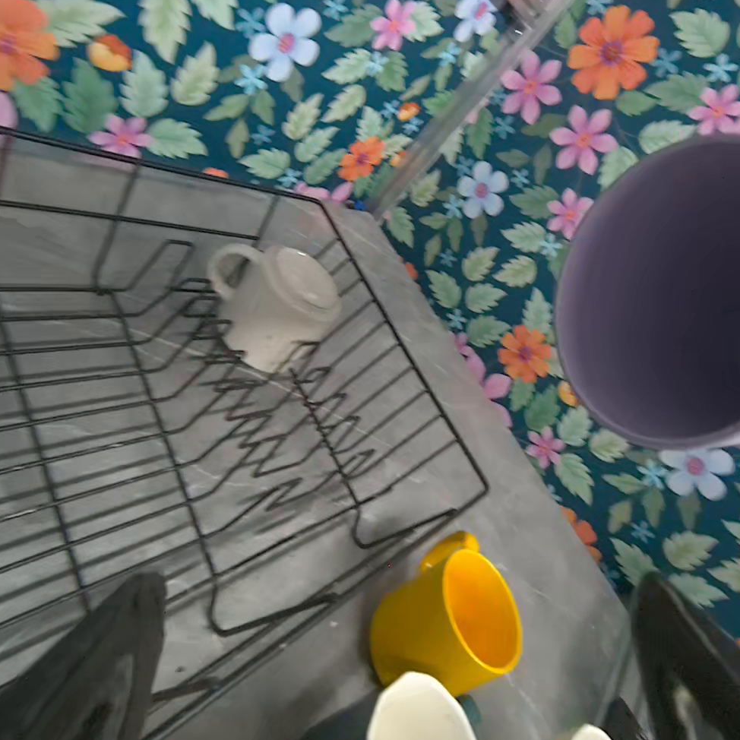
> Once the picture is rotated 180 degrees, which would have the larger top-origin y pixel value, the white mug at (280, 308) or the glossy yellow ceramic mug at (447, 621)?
The white mug
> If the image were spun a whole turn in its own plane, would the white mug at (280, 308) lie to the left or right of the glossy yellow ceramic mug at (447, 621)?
Left
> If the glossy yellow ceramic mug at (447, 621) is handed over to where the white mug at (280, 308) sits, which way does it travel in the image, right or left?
Left
